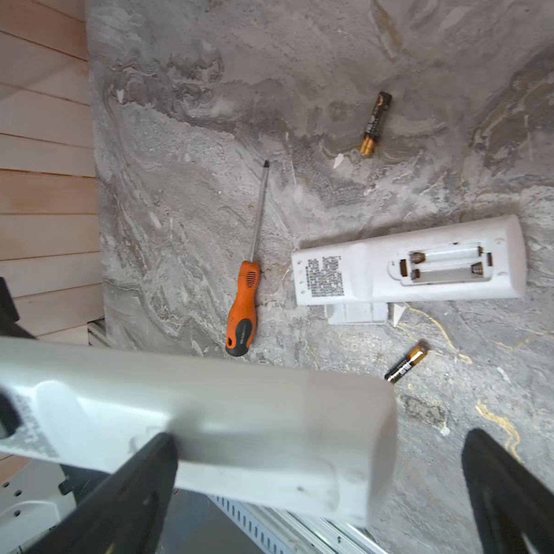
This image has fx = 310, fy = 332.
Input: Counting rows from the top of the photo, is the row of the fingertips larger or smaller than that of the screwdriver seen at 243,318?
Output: The row number is larger for the fingertips.
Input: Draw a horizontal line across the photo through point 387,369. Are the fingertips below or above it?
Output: The fingertips appear below point 387,369 in the photo.
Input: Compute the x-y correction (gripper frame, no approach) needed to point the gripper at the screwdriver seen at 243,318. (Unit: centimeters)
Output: In gripper coordinates, pointing the fingers straight at the screwdriver seen at 243,318 calls for a shift of 7.5 centimeters left and 10.3 centimeters down.
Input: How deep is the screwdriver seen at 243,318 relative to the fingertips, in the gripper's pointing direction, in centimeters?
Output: The approach depth from the fingertips to the screwdriver seen at 243,318 is about 21.5 centimeters.
